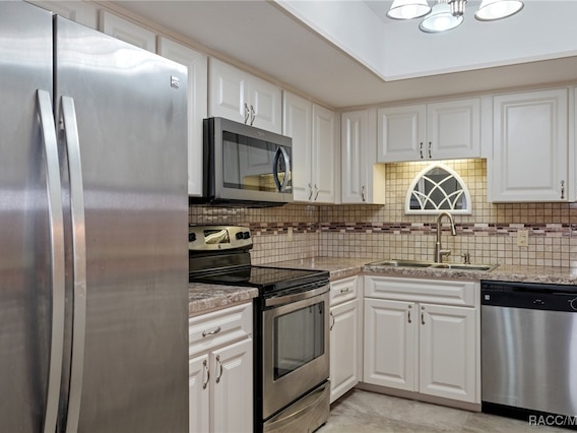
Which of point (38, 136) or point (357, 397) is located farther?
point (357, 397)

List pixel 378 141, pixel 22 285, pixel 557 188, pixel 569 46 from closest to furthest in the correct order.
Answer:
pixel 22 285 < pixel 569 46 < pixel 557 188 < pixel 378 141

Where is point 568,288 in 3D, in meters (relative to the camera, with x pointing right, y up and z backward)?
(1.58, -0.40, -2.75)

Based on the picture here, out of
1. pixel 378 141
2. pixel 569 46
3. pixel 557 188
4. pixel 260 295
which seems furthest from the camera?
pixel 378 141

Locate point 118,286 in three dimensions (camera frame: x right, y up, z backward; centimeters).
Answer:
(-44, -18, -125)

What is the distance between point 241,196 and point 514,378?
1.96m

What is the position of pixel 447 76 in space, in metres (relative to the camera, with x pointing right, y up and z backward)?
(0.98, 0.86, -2.98)

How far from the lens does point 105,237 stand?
1208 millimetres

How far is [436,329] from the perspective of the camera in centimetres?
311

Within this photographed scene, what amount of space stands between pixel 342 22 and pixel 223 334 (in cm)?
169

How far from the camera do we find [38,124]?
105 centimetres

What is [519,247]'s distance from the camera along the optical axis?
346cm

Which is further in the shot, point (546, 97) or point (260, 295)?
point (546, 97)

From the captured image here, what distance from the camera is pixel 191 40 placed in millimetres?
2331

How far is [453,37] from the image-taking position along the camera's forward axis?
114 inches

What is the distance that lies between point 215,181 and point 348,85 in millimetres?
1296

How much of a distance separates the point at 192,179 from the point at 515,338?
2.10 m

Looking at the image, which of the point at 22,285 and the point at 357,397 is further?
the point at 357,397

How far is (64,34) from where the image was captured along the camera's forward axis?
44.5 inches

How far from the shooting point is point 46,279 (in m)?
1.05

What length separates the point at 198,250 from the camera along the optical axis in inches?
102

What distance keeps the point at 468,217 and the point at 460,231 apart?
121 mm

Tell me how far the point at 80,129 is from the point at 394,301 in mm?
2526
